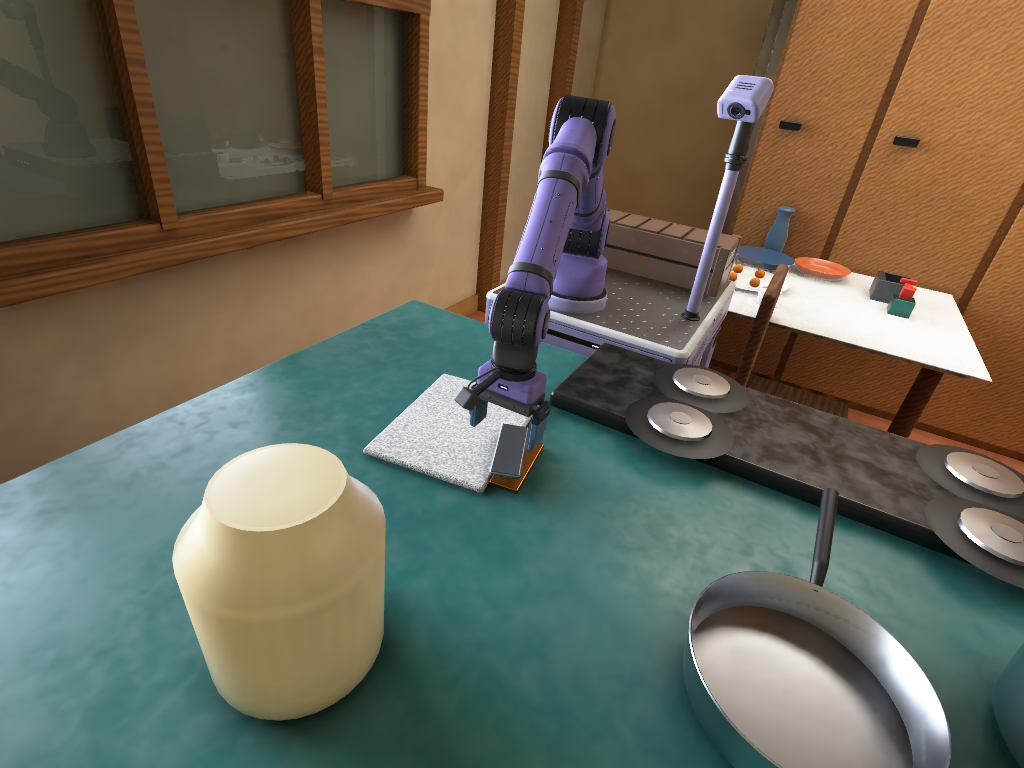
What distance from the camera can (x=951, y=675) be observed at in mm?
676

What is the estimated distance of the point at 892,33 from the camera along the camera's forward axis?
241.7cm

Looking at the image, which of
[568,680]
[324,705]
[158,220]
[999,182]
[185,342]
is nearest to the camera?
[324,705]

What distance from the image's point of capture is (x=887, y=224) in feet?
8.854

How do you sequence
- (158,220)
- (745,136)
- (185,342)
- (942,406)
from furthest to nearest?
(942,406), (185,342), (158,220), (745,136)

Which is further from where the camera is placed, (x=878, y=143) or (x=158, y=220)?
(x=878, y=143)

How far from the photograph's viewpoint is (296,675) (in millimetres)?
509

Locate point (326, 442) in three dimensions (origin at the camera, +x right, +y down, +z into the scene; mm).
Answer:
(-317, 100, 945)

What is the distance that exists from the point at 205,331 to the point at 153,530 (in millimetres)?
1536

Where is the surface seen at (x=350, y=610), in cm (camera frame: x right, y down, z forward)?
(-14.9, 20.9, 50.9)

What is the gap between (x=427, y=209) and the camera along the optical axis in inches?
118.31

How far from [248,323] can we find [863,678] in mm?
2241

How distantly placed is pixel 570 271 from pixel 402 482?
2.598ft

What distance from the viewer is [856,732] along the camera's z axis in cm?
59.8

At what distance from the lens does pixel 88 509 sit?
76.6 centimetres

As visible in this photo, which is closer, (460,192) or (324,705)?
(324,705)

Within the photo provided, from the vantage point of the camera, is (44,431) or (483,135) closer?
(44,431)

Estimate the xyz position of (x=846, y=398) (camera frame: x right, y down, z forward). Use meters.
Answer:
(1.883, 0.082, 3.110)

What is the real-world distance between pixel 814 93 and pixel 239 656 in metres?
3.175

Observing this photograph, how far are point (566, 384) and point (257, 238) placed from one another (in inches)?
54.28

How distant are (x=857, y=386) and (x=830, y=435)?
2385mm

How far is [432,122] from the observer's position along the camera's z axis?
2.808 metres

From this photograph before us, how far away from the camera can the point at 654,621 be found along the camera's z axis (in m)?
0.700
